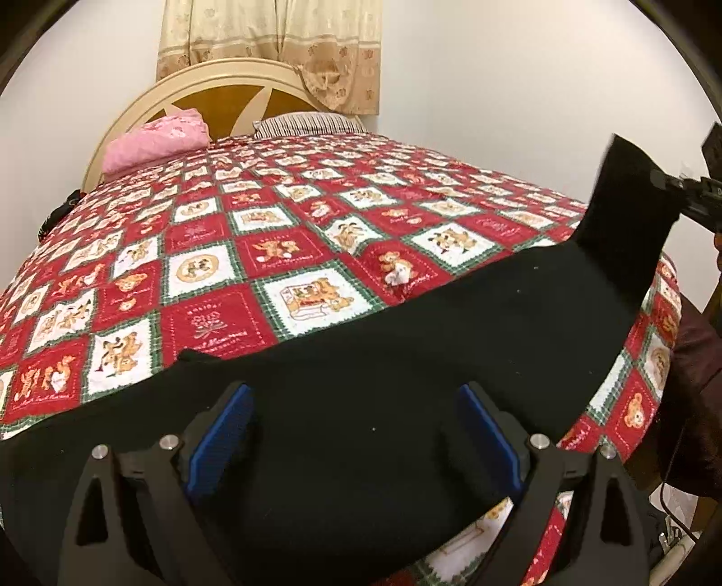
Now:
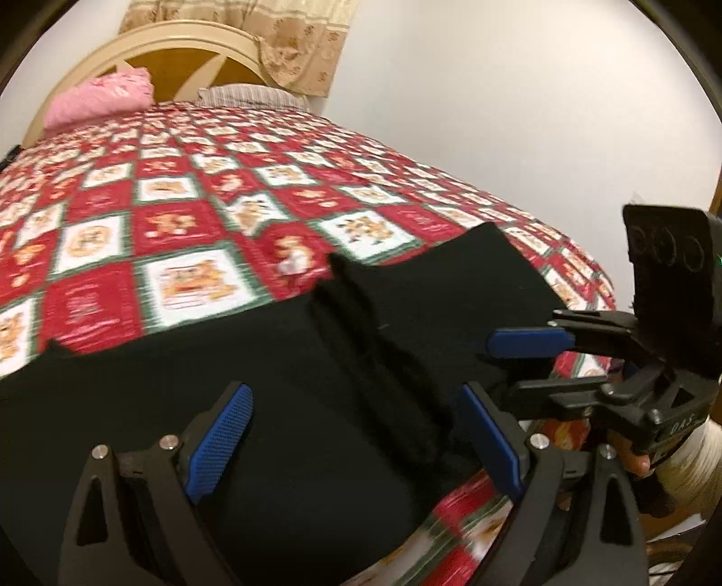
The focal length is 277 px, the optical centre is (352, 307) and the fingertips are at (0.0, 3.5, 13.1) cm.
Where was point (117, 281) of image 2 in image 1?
[238, 301]
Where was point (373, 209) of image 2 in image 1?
[454, 221]
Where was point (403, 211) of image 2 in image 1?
[480, 220]
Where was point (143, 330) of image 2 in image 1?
[278, 338]
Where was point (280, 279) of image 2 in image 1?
[388, 289]
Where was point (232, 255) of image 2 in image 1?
[342, 273]
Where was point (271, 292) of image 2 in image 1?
[383, 301]
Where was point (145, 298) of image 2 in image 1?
[272, 313]
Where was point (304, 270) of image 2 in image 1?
[408, 280]
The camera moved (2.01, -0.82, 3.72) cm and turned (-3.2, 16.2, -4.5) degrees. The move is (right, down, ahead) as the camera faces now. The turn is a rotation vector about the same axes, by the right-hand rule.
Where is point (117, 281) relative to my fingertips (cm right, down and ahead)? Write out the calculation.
Same point in image 1: (238, 301)
Lens distortion: too large to triangulate
Depth ≈ 15.1 cm
Right of the camera ≈ -17.7 cm
Down from the camera ≈ -1.9 cm
From the fingertips = (right, down, depth) - fingertips = (-17.7, -1.9, 15.1) - (0.0, 3.5, 13.1) = (-17.7, -5.4, 2.0) cm
Would closing now pinch that exact spot? no
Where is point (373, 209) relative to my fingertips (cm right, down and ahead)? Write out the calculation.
Same point in image 1: (454, 221)
Lens distortion: small
Corrected for the turn = (454, 221) rotated by (3.2, -16.2, 4.5) degrees = (379, 215)
Shift in x = 379 - 373 = 6 px, too small to triangulate
Depth ≈ 31.7 cm
Right of the camera ≈ 2.5 cm
Down from the camera ≈ -11.8 cm
From the fingertips = (right, down, depth) - fingertips = (2.5, -11.8, 31.7) - (0.0, 3.5, 13.1) = (2.5, -15.3, 18.6) cm
Would closing now pinch that exact spot? no
